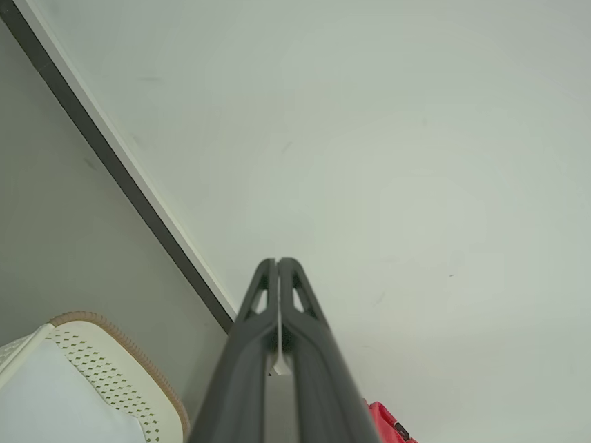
please estimate depth for the spot at (510,54)
Roughly is fine. Spell it out.
fifty-seven centimetres
How far does the spot at (359,252) lie from the point of view of this shot? Roughly is fine. Spell it out.
seventy-seven centimetres
From where this photo was taken, how far away is the spot at (163,306)? Roughly is fine. Spell it out.
seventy-four centimetres
Kindly provide the distance between the spot at (510,54) and the spot at (162,419). Roughly is fine. Spell it out.
seventy-nine centimetres
Depth-wise, which is further back, the spot at (504,362) or the spot at (473,17)?
the spot at (504,362)
Based on this photo, what's the distance between the spot at (473,17) and the spot at (504,362)? Roughly is fine. Spell it out.
eighty-four centimetres
Find out if the spot at (162,419) is farther than 21 centimetres from the camera
Write 1 for yes and 0 for no.
1
How far off is the spot at (357,159) from whoever took this picture? Roughly is fine. Spell it out.
sixty-seven centimetres
